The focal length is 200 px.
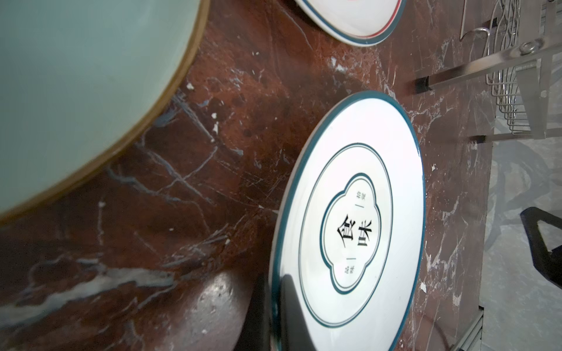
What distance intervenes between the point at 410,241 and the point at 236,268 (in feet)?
0.601

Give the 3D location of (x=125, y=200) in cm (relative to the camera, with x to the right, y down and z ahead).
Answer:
(-6.3, 1.0, 8.0)

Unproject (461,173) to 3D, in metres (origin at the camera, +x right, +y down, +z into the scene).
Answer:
(0.332, -0.002, 0.359)

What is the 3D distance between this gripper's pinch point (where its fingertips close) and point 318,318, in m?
0.065

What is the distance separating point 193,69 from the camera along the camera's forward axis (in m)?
0.092

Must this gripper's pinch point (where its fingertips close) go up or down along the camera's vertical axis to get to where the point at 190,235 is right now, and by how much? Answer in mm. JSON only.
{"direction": "up", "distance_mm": 23}

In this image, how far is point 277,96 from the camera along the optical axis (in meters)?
0.119

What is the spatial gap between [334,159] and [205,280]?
4.02 inches

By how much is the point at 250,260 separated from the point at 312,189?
0.178ft

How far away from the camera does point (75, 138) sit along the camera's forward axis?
0.057m

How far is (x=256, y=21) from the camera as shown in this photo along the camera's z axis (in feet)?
0.357

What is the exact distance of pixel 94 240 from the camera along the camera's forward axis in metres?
0.075

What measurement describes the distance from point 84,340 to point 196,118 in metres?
0.093

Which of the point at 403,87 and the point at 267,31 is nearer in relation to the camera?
the point at 267,31

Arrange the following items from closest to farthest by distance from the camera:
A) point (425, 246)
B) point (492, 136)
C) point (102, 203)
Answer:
point (102, 203) → point (425, 246) → point (492, 136)

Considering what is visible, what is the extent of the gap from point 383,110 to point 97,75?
0.161 metres

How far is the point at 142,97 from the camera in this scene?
6.4 centimetres

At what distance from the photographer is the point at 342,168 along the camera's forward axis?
0.142 m

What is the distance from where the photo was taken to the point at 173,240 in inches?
3.57

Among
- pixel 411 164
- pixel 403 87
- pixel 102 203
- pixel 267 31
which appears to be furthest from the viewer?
pixel 403 87

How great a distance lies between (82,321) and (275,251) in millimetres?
77

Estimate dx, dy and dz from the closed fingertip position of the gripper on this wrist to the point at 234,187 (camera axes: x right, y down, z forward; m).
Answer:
(-0.025, -0.044, 0.012)

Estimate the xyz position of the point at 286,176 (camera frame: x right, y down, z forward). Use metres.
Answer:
(0.004, 0.001, 0.127)

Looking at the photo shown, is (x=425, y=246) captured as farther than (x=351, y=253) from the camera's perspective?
Yes

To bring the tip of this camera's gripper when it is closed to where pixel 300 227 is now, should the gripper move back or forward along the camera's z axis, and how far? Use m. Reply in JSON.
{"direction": "forward", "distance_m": 0.025}

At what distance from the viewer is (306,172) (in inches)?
4.54

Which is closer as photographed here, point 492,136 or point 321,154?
point 321,154
